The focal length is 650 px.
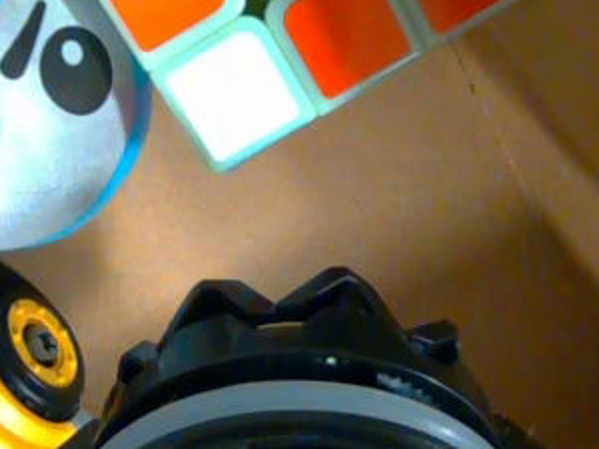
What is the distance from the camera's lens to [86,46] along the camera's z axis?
0.336ft

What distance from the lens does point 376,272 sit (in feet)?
0.552

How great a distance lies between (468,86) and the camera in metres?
0.158

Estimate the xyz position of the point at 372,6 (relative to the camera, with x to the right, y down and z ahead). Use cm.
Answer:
(1.1, -3.3, 9.7)

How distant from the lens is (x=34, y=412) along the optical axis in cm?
13.4

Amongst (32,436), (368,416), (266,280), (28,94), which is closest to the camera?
(368,416)

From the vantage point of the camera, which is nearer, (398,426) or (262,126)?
(398,426)

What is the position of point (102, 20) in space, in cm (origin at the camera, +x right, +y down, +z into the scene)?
(-3.2, -3.3, 10.5)

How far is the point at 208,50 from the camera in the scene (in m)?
0.096

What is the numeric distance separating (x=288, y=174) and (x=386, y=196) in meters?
0.025

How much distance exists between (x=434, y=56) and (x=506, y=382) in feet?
0.295

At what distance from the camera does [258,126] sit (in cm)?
10.0

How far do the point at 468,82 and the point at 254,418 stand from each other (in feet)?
0.367

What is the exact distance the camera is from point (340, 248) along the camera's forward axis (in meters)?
0.166

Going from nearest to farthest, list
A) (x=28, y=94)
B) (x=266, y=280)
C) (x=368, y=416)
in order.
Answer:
(x=368, y=416) → (x=28, y=94) → (x=266, y=280)

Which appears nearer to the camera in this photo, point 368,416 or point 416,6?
point 368,416

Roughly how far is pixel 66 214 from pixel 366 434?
65 millimetres

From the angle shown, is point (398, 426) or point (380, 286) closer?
point (398, 426)

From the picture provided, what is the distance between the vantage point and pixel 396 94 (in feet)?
0.515

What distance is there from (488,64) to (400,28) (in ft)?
0.172

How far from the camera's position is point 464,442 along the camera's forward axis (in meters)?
0.073

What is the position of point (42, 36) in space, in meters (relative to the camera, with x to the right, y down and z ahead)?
(-0.039, -0.028, 0.097)

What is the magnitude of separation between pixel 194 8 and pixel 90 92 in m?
0.022
